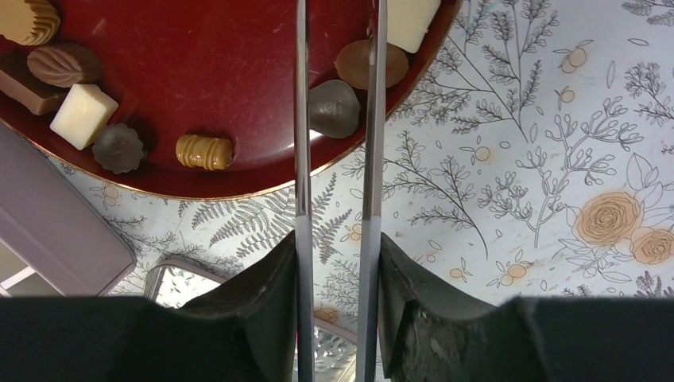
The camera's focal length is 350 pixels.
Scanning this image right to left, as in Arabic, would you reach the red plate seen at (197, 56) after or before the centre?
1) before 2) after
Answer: 2
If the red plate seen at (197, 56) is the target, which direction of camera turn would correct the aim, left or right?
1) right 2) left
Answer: 2
